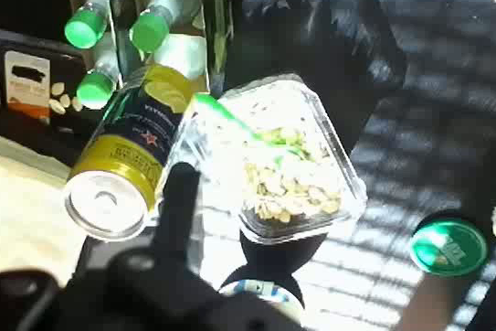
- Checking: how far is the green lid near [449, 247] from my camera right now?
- 30.6 in
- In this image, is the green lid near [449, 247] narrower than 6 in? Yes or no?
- Yes
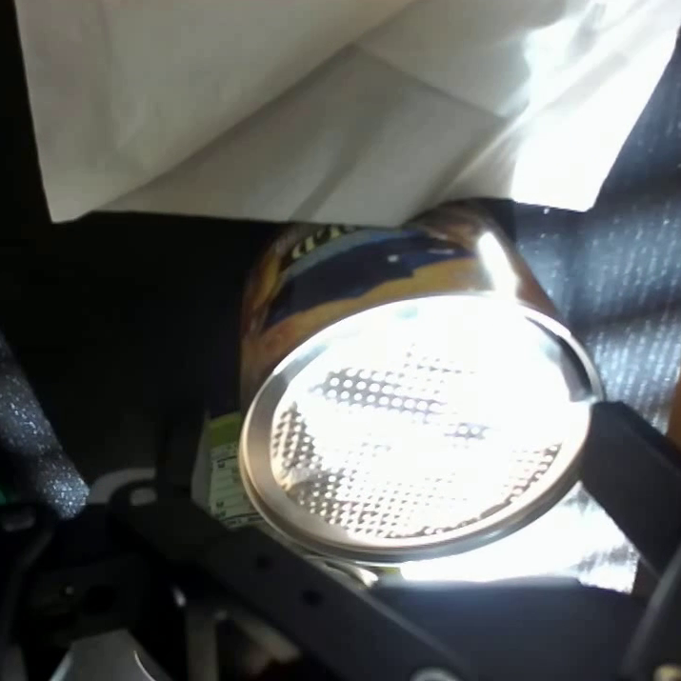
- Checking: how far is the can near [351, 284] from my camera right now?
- 5.9 in
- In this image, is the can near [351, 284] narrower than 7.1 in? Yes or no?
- Yes
